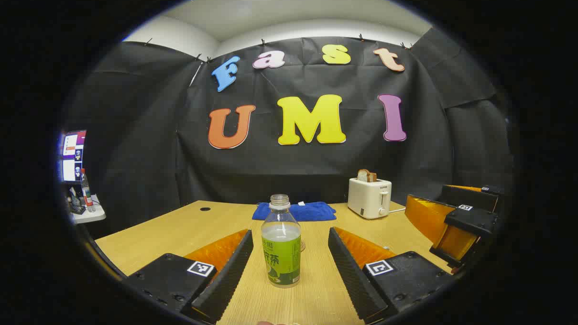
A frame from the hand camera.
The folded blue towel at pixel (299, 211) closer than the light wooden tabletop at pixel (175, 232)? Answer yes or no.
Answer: no
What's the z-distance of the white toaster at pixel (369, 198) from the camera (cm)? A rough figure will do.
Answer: 46 centimeters
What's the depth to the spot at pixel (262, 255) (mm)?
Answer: 293 millimeters
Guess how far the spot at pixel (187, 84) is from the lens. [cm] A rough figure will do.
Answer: 77 centimeters
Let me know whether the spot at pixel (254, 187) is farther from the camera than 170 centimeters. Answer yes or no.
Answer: no
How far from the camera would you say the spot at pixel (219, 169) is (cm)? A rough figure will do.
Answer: 73 centimeters
